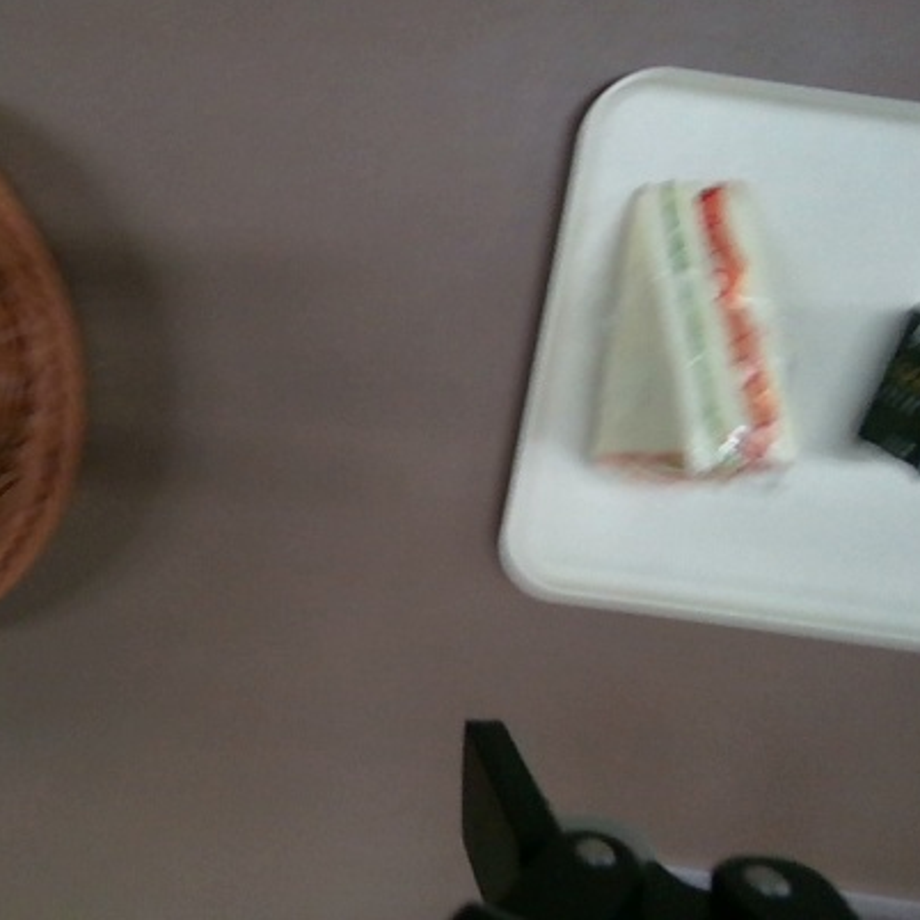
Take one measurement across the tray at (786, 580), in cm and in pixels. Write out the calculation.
Actual span ≈ 27.3 cm
Edges: (774, 629), (848, 94)
Span in pixels = sqrt((848 - 774)^2 + (629 - 94)^2) = 540 px
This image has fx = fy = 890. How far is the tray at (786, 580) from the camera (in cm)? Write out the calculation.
Depth = focal length * actual span / span in pixels = 890 * 27.3 / 540 = 45.0 cm
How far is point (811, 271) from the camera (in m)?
0.43
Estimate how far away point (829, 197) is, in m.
0.42
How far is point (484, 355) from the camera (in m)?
0.45
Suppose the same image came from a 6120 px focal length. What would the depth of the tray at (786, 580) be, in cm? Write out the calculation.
Depth = focal length * actual span / span in pixels = 6120 * 27.3 / 540 = 309.4 cm
